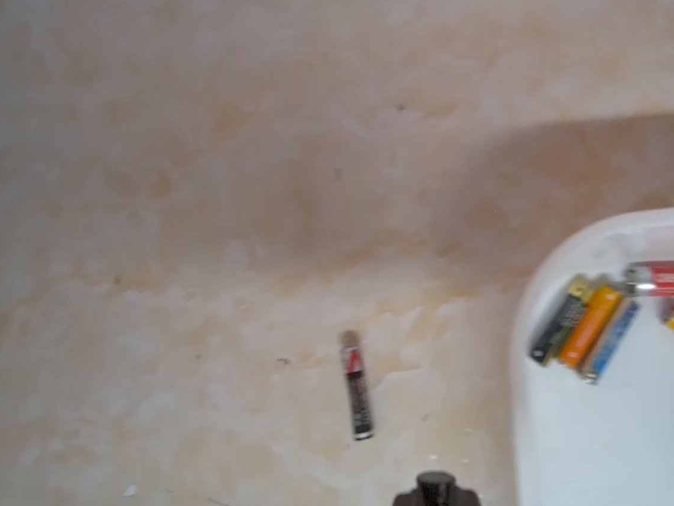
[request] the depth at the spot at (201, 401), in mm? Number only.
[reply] 228
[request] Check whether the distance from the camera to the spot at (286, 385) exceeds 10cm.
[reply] yes
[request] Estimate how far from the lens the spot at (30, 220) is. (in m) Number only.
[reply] 0.272
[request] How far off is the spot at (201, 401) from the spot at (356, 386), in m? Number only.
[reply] 0.085
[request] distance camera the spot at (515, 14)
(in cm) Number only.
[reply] 21.4
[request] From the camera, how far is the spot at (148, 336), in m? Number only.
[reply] 0.242
